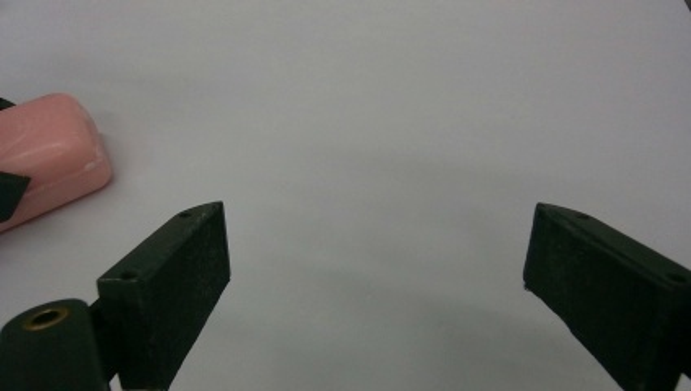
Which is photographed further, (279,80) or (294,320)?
(279,80)

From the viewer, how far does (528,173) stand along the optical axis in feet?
0.532

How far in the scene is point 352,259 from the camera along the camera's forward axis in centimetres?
13.9

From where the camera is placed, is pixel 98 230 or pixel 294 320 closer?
pixel 294 320

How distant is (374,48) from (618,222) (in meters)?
0.168

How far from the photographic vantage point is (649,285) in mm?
60

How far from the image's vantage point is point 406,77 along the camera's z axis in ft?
0.696

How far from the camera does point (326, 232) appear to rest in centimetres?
14.8

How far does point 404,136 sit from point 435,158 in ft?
0.069

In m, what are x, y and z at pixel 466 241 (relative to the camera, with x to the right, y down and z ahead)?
(0.049, 0.019, 0.142)

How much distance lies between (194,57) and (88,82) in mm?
67

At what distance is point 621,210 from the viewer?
147 mm

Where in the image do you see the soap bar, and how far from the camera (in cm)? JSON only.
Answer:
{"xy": [46, 166], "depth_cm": 14.7}

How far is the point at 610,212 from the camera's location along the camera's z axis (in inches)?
5.79

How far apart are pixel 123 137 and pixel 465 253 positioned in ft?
0.599

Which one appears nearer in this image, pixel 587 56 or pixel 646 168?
pixel 646 168

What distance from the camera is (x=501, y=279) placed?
0.431 feet

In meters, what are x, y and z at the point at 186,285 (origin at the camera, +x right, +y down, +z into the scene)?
(-0.032, 0.018, 0.071)
